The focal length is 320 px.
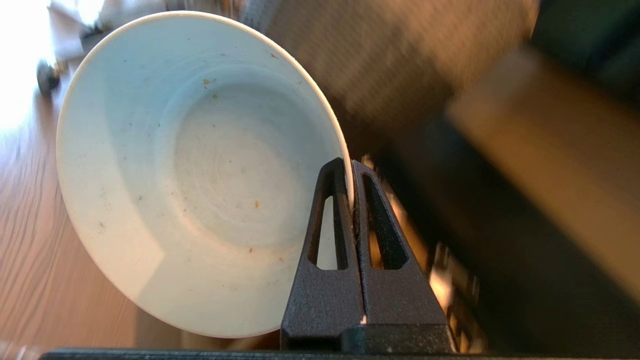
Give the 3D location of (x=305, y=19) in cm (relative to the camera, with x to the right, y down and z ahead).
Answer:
(-2.2, -23.8, 46.8)

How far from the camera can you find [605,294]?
19.75 inches

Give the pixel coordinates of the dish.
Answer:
(199, 170)

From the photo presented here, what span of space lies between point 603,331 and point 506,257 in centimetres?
16.9

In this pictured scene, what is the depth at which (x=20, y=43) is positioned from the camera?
1.027m

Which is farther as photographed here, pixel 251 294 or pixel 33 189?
pixel 33 189

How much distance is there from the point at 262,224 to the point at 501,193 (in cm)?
62.6

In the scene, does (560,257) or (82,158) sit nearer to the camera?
(82,158)

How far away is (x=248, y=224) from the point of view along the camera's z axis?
0.179 m

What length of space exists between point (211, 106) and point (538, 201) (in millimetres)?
657

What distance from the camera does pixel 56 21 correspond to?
1231mm

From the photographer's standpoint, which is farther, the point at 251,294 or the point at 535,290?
the point at 535,290

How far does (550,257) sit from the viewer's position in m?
0.565

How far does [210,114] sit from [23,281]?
0.683 m

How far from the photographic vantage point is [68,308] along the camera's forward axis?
598mm

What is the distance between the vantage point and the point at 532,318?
55.6 centimetres

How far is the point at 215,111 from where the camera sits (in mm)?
163

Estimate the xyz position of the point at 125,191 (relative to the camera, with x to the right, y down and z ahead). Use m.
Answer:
(-0.098, 0.005, 0.161)
